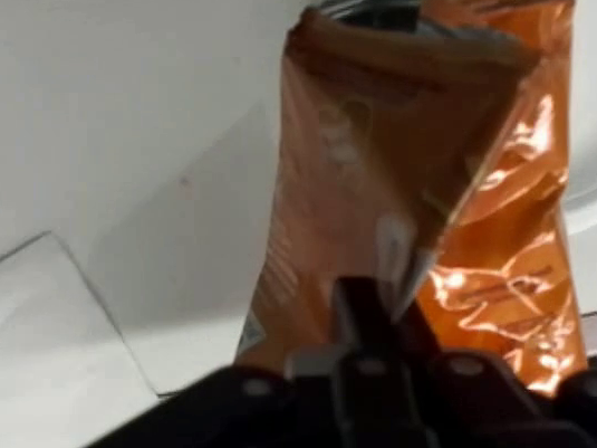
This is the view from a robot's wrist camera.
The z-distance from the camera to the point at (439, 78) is 15.2 cm.
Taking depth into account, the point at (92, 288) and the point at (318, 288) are 11.7 cm apart.
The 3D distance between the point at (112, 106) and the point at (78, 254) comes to 5.0 cm.
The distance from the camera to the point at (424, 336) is 14.4 cm.
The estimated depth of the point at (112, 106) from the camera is 26.3 cm.
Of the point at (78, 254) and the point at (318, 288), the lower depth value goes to the point at (318, 288).
